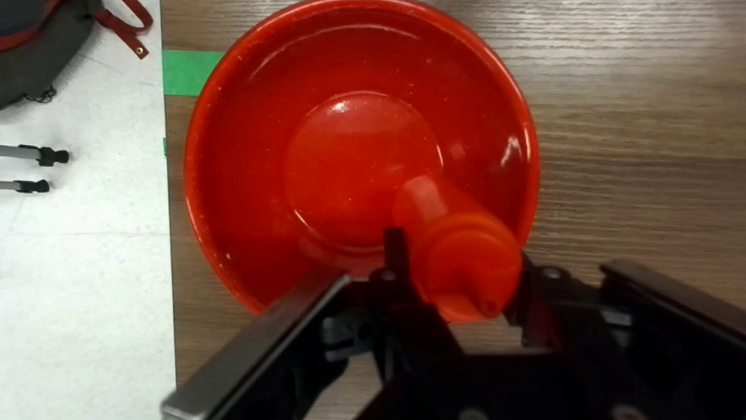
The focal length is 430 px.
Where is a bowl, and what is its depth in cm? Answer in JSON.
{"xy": [361, 98], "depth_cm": 23.6}
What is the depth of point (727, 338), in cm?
9.8
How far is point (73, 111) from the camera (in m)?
0.91
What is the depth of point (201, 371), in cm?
8.8
